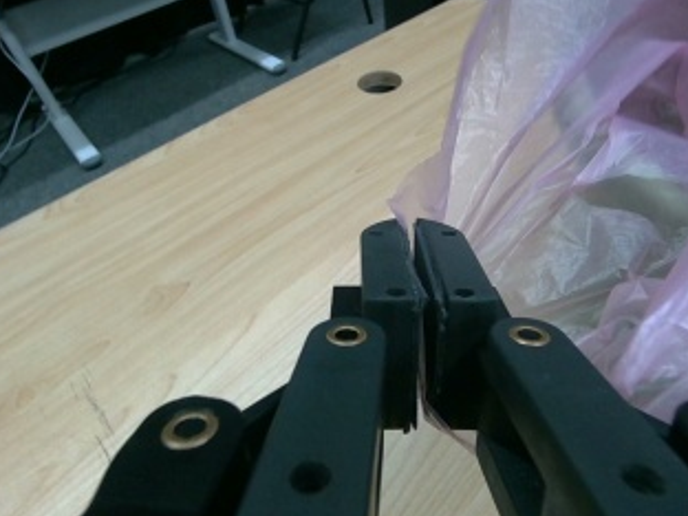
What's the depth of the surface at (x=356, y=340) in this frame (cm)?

Looks like 7.5 cm.

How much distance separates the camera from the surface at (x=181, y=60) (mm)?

The surface at (x=181, y=60) sits about 2050 mm away.

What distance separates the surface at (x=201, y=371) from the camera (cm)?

Depth: 31.2 cm.

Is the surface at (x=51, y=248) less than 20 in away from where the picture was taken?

Yes

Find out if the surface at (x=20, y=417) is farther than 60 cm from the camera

No

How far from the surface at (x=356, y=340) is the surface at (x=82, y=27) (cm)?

About 199.9 cm, straight-line.

